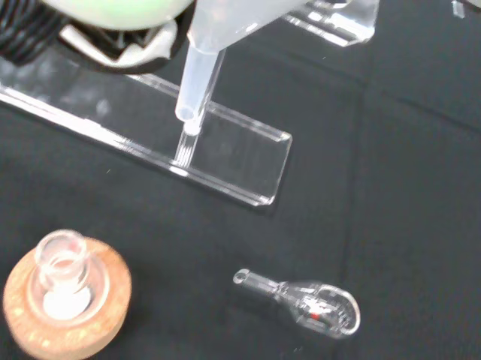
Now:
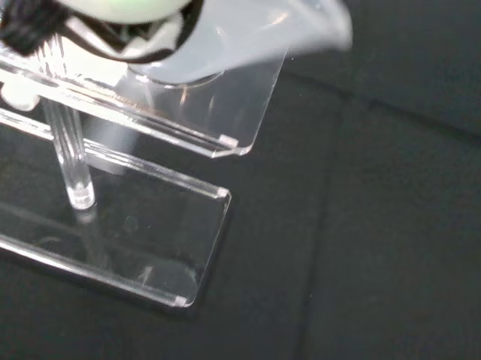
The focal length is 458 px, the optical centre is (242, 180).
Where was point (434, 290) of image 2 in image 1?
[435, 212]
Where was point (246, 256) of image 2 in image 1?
[304, 178]
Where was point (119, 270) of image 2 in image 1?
[220, 177]
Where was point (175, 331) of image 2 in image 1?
[262, 218]
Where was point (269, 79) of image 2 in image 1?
[369, 12]
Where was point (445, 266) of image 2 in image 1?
[442, 199]
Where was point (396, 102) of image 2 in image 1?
[399, 92]
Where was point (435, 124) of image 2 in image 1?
[428, 109]
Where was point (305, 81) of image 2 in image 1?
[334, 72]
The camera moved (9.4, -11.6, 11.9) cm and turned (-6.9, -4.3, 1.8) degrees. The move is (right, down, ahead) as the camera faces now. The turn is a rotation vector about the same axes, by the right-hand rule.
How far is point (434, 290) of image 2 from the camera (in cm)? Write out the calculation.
In image 1: (435, 212)
Lens distortion: small
With the camera's turn undone = (435, 212) rotated by (6.9, 4.3, -1.8) degrees = (477, 150)
Disparity in y = 150 − 290 = -140 px
Pixels from centre = 150 − 180 = -30 px
Depth = (focal length × move down − pixels from centre × move ahead) ÷ disparity = (458 × (-11.6) − (-30) × 11.9) ÷ (-140) = (-5312.8 − (-357)) ÷ (-140) = -4955.8 ÷ (-140) = 35.4 cm
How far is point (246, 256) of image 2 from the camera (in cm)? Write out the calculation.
In image 1: (304, 178)
Lens distortion: small
With the camera's turn undone = (304, 178) rotated by (6.9, 4.3, -1.8) degrees = (339, 120)
Disparity in y = 120 − 256 = -136 px
Pixels from centre = 120 − 180 = -60 px
Depth = (focal length × move down − pixels from centre × move ahead) ÷ disparity = (458 × (-11.6) − (-60) × 11.9) ÷ (-136) = (-5312.8 − (-714)) ÷ (-136) = -4598.8 ÷ (-136) = 33.8 cm
